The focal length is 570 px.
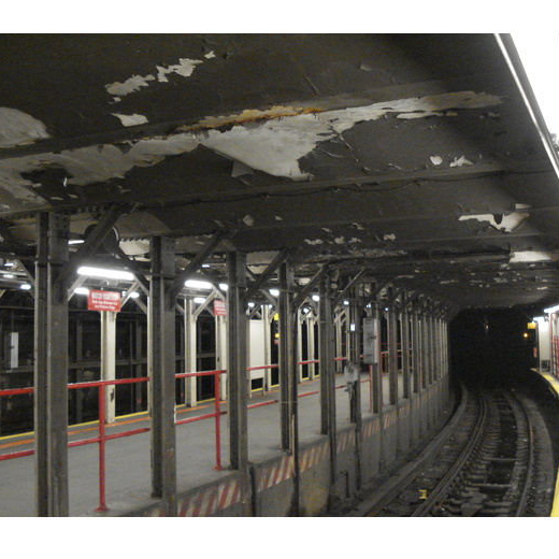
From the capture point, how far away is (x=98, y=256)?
526 centimetres

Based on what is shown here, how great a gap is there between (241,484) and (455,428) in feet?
43.7

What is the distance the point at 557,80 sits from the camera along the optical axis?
2.25 metres

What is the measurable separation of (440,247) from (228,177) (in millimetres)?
5114

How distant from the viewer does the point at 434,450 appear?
14.5m

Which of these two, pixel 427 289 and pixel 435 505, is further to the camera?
pixel 427 289

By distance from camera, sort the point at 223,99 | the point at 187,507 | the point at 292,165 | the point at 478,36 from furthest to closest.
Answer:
the point at 187,507, the point at 292,165, the point at 223,99, the point at 478,36

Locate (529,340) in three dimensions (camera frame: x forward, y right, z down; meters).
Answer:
(34.66, 15.14, 3.68)

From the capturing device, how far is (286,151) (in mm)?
3978

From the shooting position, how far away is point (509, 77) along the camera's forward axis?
2.69m

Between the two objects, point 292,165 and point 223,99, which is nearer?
point 223,99

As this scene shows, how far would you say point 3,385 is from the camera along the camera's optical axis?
9.35 metres

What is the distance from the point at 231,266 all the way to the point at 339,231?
143 cm

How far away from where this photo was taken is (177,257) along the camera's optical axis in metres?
9.17

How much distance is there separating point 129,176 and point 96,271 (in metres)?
5.00

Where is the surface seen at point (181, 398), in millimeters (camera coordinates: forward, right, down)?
(13577, -2327, 2809)

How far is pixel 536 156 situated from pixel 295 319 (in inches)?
213

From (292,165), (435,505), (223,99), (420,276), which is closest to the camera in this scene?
(223,99)

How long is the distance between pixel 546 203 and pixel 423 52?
3.44 metres

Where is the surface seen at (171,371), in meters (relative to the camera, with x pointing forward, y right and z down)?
(5.96, -1.12, 0.95)

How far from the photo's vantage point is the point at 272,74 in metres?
2.67

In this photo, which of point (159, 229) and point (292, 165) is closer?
point (292, 165)

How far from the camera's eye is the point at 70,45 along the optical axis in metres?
2.46
